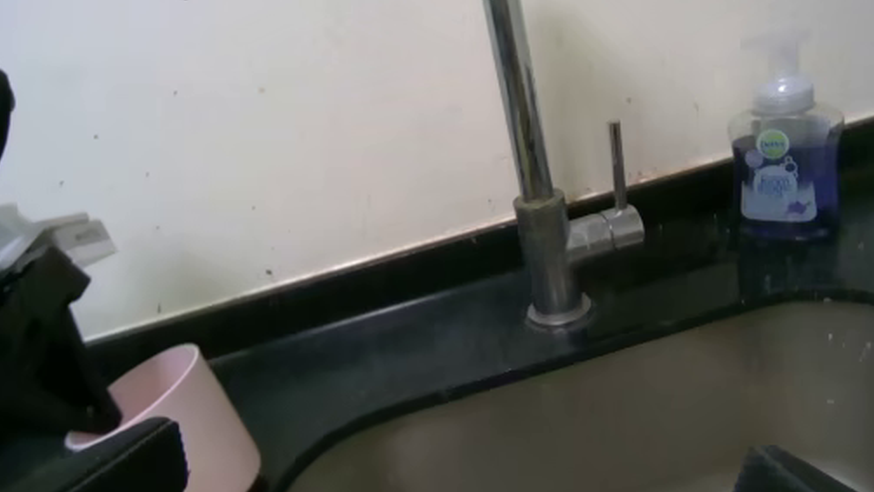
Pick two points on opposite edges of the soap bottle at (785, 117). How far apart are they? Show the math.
Real size ≈ 17.2 cm
Edge pixels: (785, 33), (785, 239)
Apparent size = 239 − 33 = 206 px
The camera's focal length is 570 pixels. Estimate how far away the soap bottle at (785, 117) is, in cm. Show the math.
Depth = focal length × real size / apparent size = 570 × 17.2 / 206 = 47.6 cm
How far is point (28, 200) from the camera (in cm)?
45.6
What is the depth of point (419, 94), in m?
0.48
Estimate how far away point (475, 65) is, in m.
0.48
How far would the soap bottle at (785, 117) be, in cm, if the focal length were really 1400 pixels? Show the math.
Depth = focal length × real size / apparent size = 1400 × 17.2 / 206 = 116.9 cm
